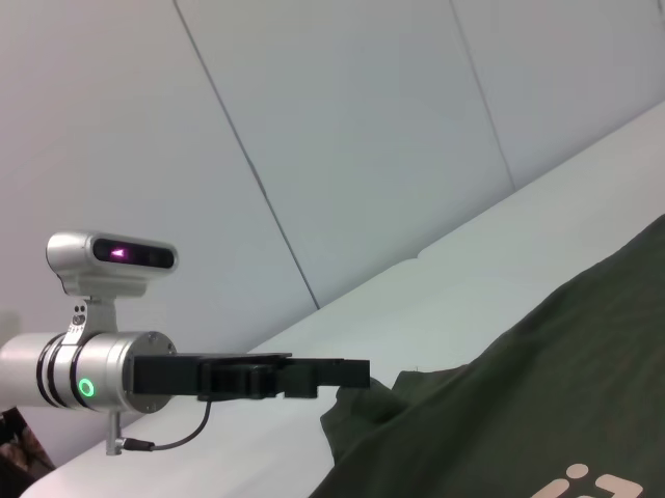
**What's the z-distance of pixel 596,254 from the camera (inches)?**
Around 26.9 in.

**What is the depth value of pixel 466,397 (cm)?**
51.7 cm from the camera.

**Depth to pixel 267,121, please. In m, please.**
0.856 m from the camera.

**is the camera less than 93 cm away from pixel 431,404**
yep

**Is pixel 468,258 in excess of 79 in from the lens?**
nope

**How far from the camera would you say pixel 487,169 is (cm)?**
The camera is 101.2 cm from pixel 487,169.

